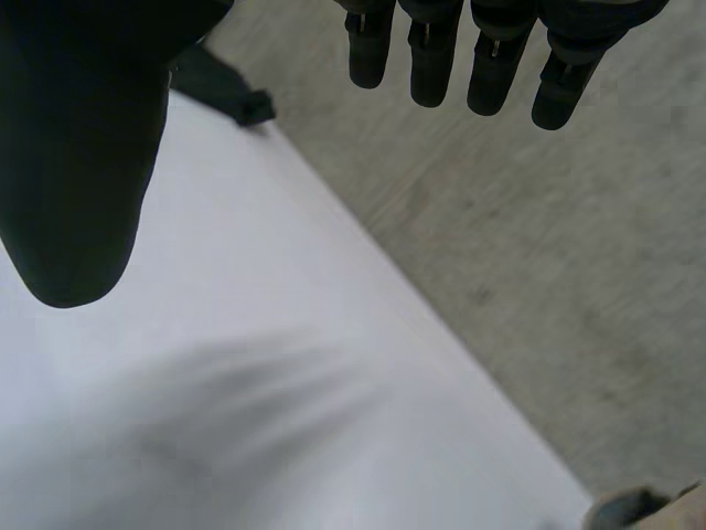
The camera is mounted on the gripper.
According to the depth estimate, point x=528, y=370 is 604 mm from the camera.
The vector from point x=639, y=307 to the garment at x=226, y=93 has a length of 634 mm.
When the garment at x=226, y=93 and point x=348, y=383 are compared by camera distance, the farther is the garment at x=226, y=93.
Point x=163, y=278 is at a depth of 291 mm.
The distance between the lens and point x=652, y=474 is 531 mm.
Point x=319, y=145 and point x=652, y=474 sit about 686 mm from each other.
